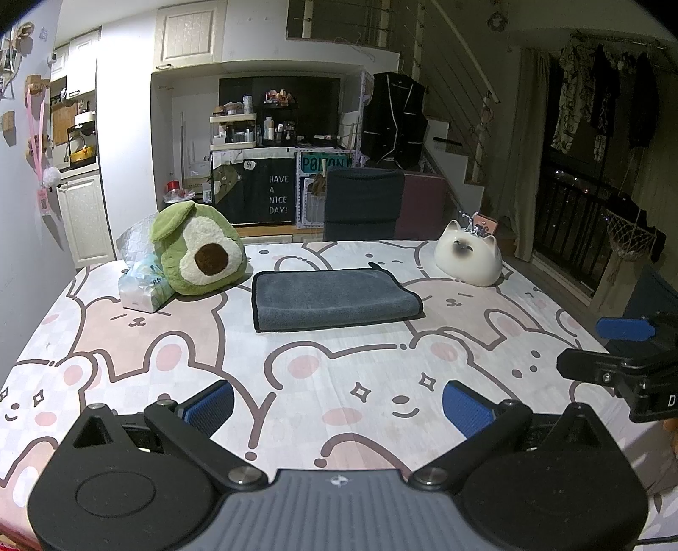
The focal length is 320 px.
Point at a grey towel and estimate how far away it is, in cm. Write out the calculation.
Position in the image: (335, 301)
Endpoints: (251, 303), (411, 291)
Apparent size = √((411 - 251)² + (303 - 291)²) = 160 px
True size ≈ 30.1 cm
Distance = focal length × true size / apparent size = 320 × 30.1 / 160 = 60.2 cm
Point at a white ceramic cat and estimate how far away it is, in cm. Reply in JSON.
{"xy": [468, 257], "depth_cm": 67.0}
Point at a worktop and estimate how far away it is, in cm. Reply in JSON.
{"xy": [127, 339], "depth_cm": 45.5}
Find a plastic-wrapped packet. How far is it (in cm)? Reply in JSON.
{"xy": [142, 284], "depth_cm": 49.4}
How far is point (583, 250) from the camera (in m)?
2.228
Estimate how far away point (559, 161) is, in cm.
221.9
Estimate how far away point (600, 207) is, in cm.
195.6
